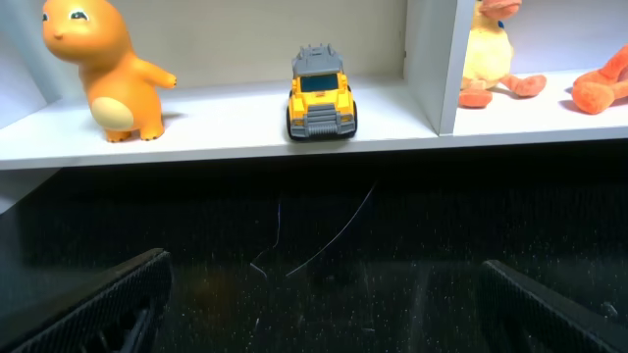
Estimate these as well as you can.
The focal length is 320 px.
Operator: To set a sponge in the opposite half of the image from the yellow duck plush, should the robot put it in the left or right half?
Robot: left
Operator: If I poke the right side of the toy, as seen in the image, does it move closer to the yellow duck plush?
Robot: no
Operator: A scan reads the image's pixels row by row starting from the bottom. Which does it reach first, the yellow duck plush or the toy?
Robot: the toy
